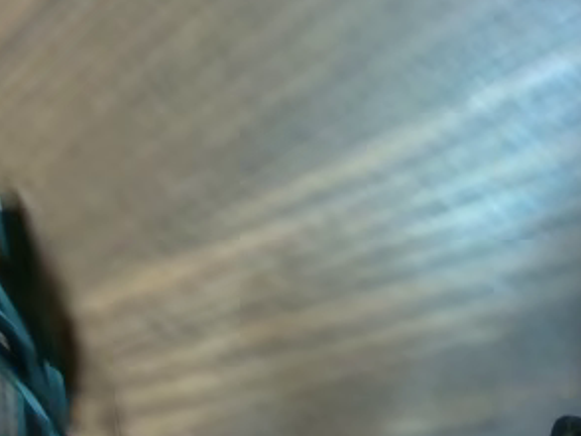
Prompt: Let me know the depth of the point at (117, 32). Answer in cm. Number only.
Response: 20.1

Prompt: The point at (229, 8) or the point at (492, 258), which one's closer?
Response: point at (492, 258)

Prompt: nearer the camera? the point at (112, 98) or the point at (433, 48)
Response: point at (433, 48)

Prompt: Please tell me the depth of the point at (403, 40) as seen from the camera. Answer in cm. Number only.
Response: 16.6

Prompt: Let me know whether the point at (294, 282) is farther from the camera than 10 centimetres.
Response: Yes.

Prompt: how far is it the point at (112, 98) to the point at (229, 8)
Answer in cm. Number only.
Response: 4.8

